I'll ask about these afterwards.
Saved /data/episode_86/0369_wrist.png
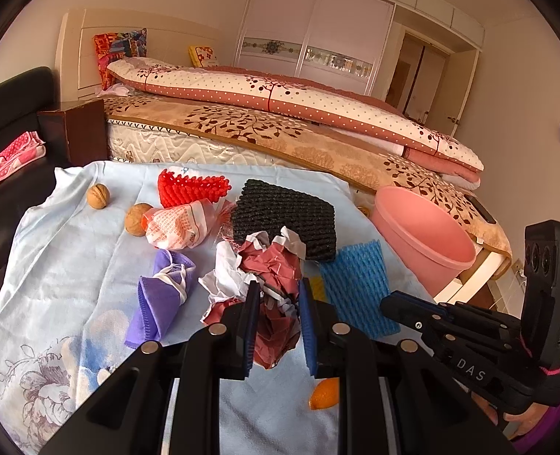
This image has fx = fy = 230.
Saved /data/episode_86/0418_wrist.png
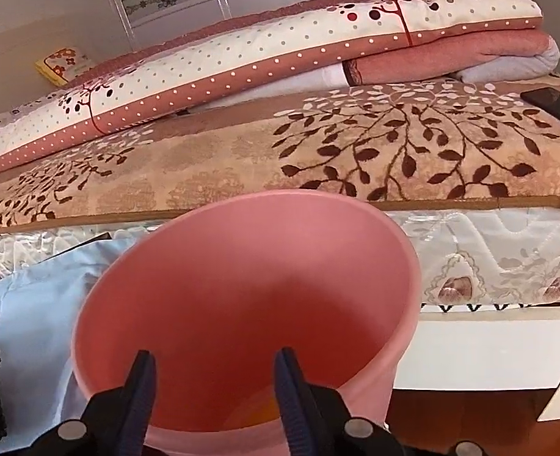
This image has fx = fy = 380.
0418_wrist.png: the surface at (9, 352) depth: 0.258m
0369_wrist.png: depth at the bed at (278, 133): 0.577m
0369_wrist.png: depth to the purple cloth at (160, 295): 0.146m
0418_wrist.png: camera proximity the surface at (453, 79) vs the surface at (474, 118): the surface at (474, 118)
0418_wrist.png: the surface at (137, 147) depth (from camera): 0.594m
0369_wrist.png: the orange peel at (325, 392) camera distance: 0.128m
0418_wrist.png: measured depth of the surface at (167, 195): 0.460m
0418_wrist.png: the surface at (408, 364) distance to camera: 0.526m
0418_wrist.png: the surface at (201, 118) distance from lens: 0.621m
